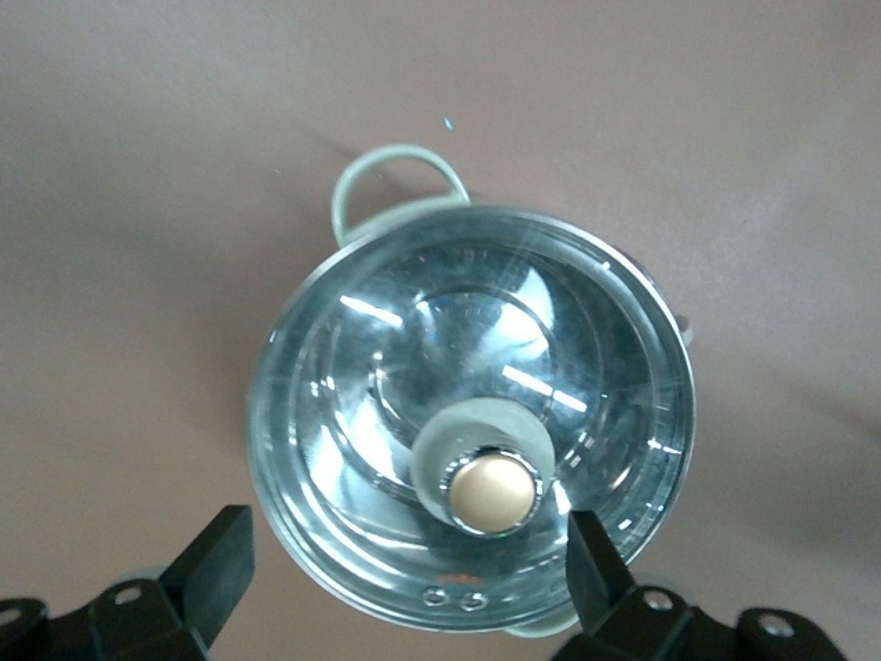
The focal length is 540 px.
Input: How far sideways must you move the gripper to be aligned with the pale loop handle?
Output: It's 27 mm left.
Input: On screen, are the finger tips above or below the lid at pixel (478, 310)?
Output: The finger tips appear below the lid at pixel (478, 310) in the photo.
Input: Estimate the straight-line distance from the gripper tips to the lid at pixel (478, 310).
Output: Looks like 221 mm.
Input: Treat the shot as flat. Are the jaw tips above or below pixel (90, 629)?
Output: The jaw tips appear above pixel (90, 629) in the shot.
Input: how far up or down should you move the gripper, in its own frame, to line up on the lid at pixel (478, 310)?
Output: You'd move 62 mm up.
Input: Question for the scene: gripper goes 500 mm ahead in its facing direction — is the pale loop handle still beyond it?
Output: No
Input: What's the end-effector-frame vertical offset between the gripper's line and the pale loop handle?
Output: I'd say 173 mm up.
